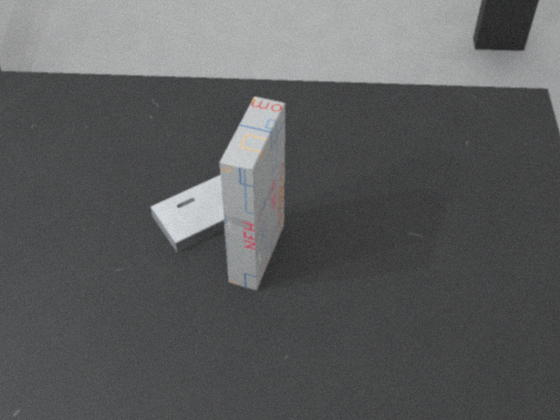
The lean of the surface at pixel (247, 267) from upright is 0 degrees.
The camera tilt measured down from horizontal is 50 degrees.
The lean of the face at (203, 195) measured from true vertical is 90 degrees.
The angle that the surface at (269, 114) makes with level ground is 0 degrees.
